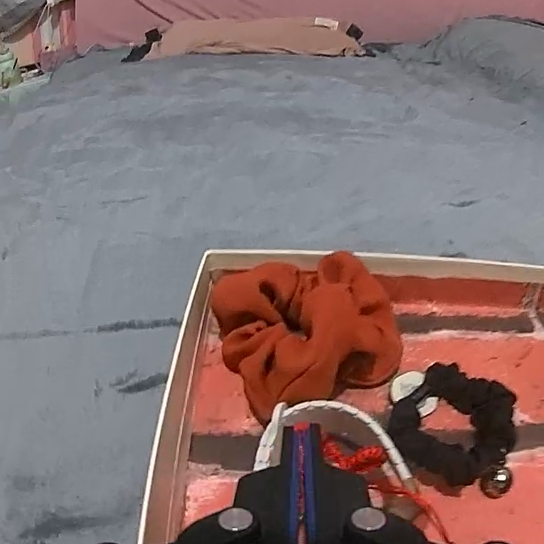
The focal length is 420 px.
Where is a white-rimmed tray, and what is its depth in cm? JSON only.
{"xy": [175, 387], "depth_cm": 16.1}
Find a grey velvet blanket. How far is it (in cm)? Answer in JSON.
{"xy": [25, 289], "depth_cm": 24.2}
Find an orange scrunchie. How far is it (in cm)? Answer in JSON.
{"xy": [304, 330], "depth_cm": 17.4}
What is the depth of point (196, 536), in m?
0.072
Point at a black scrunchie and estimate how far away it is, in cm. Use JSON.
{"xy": [461, 425], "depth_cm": 18.6}
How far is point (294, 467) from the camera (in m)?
0.102
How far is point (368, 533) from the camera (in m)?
0.074
